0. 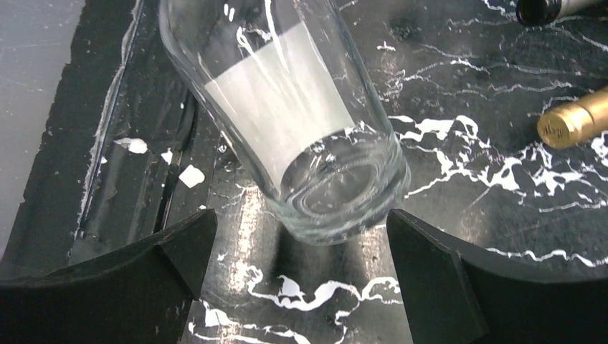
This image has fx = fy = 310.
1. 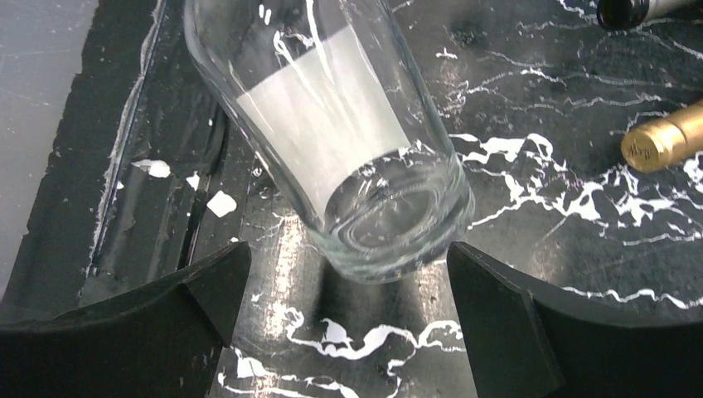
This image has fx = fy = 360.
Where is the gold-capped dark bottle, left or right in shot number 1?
right
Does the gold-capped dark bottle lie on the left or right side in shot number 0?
right
